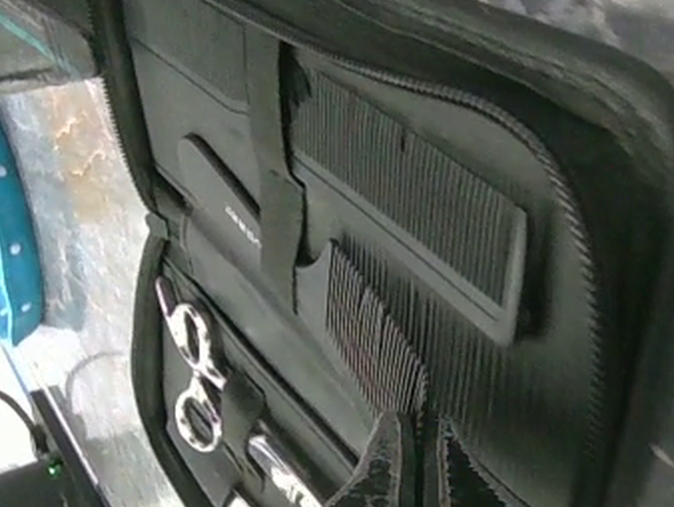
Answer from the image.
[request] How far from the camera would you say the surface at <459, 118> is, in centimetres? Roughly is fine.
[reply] 13 cm.
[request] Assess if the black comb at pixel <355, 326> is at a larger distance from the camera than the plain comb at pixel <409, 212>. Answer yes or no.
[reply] Yes.
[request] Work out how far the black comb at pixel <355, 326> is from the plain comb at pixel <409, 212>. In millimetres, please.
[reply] 38 mm.
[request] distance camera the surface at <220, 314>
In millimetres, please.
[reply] 265 mm.
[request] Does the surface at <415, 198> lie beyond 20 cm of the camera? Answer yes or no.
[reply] No.
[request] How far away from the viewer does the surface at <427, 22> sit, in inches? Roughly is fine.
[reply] 5 in.
